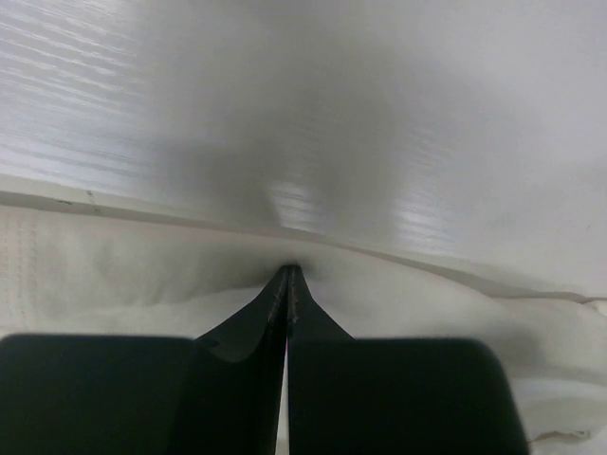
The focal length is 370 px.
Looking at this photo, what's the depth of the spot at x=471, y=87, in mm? 121 millimeters
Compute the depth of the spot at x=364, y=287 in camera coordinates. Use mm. 162 millimeters
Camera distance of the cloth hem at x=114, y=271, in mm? 128 millimeters
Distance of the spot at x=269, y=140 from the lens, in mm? 115 millimeters
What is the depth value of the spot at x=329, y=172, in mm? 126 millimeters
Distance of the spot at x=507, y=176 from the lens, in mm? 147 millimeters
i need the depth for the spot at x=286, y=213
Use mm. 131 millimeters
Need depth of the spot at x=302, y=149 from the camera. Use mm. 119 millimeters
